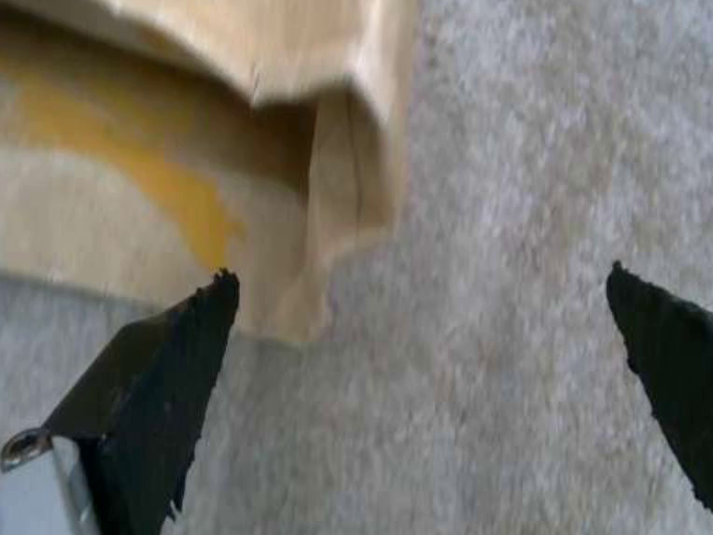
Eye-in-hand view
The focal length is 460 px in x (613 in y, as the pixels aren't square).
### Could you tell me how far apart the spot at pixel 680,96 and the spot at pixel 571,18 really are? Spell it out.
Six centimetres.

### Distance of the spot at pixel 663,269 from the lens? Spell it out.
Seventeen centimetres.

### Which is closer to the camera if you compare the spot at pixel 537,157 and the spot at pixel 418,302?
The spot at pixel 418,302.

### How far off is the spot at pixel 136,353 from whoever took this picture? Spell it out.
Nine centimetres.

